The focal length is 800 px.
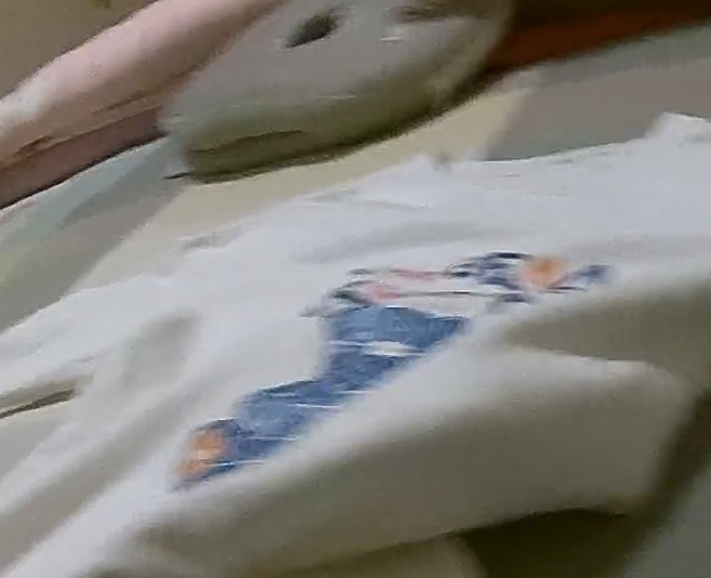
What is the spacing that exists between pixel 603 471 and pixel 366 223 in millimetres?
290

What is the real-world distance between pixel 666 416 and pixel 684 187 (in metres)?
0.18

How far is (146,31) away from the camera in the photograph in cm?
103.2

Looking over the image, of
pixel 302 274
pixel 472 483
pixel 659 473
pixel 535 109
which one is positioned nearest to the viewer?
pixel 472 483

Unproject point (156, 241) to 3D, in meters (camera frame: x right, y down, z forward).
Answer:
(-0.161, -0.043, 0.643)

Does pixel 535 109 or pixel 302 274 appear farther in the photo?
pixel 535 109

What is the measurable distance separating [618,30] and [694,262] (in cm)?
51.5

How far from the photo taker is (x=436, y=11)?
67.9 cm

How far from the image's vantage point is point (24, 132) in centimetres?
120.4

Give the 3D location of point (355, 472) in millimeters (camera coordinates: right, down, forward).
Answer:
(0, 40, 173)

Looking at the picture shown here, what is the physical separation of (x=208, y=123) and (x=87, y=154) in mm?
570

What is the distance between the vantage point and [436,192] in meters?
0.46

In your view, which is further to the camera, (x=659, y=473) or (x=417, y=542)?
(x=659, y=473)

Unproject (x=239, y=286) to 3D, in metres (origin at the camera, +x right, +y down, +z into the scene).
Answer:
(-0.065, -0.003, 0.451)

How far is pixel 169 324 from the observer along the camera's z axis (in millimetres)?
410

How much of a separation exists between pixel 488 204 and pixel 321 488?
0.898ft

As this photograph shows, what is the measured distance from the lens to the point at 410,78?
2.039 ft

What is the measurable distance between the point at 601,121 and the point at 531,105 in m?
0.09

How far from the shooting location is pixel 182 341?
39.2cm

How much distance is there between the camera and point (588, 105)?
520 mm

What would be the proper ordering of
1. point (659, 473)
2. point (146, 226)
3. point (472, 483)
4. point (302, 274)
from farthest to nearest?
point (146, 226)
point (302, 274)
point (659, 473)
point (472, 483)

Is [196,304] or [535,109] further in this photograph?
[535,109]

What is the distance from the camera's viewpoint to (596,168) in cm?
40.6
